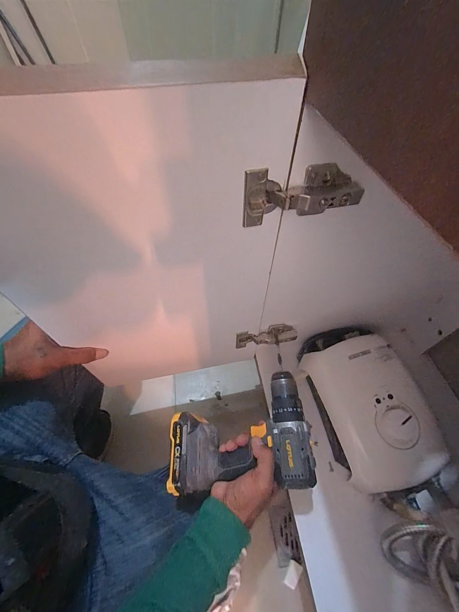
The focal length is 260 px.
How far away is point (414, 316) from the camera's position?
19.61 inches

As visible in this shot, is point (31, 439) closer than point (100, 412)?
Yes

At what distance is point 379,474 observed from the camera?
1.338ft

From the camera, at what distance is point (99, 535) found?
0.365m

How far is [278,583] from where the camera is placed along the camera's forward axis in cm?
52.1

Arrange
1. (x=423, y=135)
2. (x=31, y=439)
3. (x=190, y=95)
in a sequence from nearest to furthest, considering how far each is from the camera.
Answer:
(x=190, y=95) < (x=423, y=135) < (x=31, y=439)

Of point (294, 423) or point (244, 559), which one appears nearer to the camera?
point (294, 423)

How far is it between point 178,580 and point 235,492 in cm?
10.6

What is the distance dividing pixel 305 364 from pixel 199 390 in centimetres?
34.9

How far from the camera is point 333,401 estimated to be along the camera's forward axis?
1.525 ft

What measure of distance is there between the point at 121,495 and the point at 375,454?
0.407 metres

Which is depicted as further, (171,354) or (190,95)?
(171,354)

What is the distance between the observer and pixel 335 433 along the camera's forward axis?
0.452 meters

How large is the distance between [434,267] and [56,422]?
0.674 metres

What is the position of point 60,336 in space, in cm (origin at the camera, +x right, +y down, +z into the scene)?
(-25.0, 4.5, 37.9)

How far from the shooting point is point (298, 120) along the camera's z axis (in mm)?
213

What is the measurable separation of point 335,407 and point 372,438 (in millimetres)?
69

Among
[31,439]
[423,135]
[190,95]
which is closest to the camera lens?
[190,95]

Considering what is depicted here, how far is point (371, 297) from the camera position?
1.615ft

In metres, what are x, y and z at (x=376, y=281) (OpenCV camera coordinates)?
(0.268, -0.046, 0.469)

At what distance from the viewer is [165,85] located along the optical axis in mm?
178

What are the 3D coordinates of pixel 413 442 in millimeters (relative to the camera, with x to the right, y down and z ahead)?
(287, 213, 400)

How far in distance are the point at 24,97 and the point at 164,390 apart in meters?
0.671
